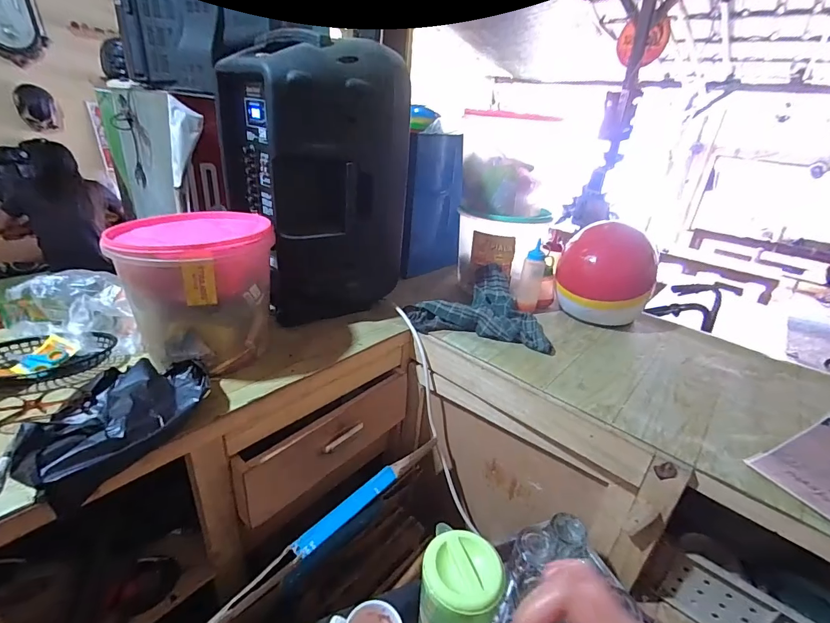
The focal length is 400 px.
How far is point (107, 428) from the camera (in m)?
0.521
